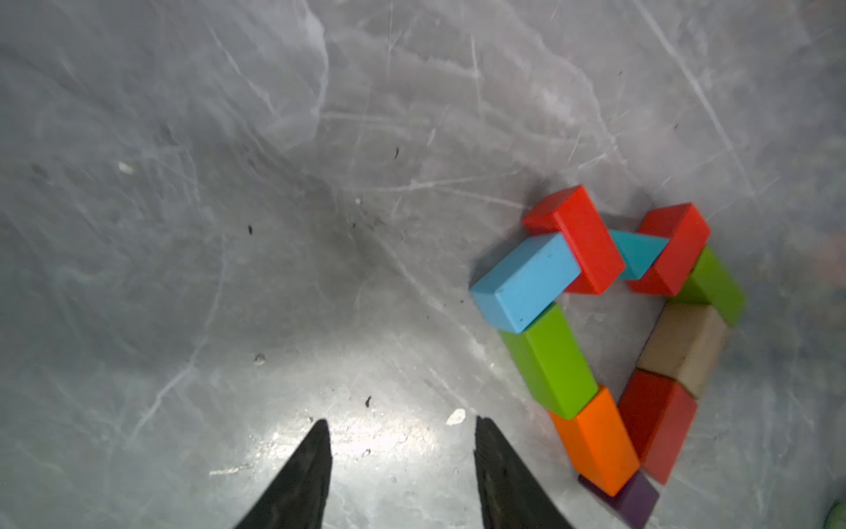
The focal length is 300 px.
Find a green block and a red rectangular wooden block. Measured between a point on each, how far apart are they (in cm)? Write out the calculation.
Green block: pixel (544, 349), depth ≈ 17.2 cm
Red rectangular wooden block: pixel (677, 223), depth ≈ 20.9 cm
Offset in the image plane ≈ 13.3 cm
Depth offset = 20.9 - 17.2 = 3.7 cm
Straight-line distance = √(offset in the image plane² + depth offset²) = √(13.3² + 3.7²) = 13.8 cm
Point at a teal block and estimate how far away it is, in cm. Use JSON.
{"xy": [639, 247], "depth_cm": 19.4}
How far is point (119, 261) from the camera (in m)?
0.133
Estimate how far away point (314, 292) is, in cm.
15.9
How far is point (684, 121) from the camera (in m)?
0.254
